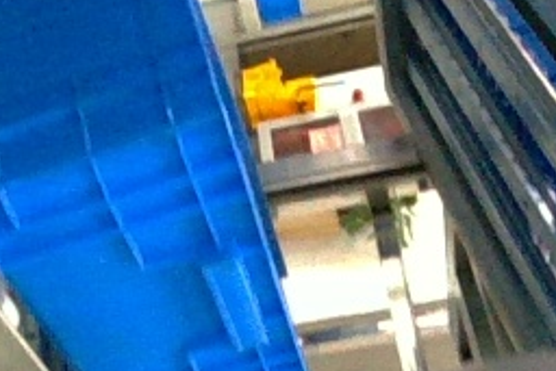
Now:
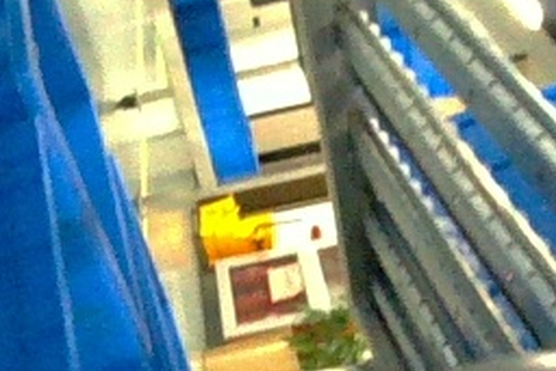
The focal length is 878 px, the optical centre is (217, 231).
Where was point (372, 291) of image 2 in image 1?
[410, 72]
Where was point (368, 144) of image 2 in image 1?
out of view
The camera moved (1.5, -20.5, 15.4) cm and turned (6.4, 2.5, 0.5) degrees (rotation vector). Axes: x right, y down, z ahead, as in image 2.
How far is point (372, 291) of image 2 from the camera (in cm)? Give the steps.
Same point in image 1: (410, 72)
Lens distortion: small
With the camera's turn undone = (410, 72) rotated by (-6.4, -2.5, -0.5) degrees = (367, 171)
Parallax in y = 171 - 291 = -120 px
Pixels from centre = 171 - 231 = -60 px
Depth = (focal length · move down - pixels from centre · move ahead) / parallax = (878 · (-20.5) - (-60) · 15.4) / (-120) = (-17999 - (-924)) / (-120) = -17075 / (-120) = 142.3 cm
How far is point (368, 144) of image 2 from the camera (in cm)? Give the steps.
Same point in image 1: out of view, so can't triangulate
Depth ≈ 117.9 cm
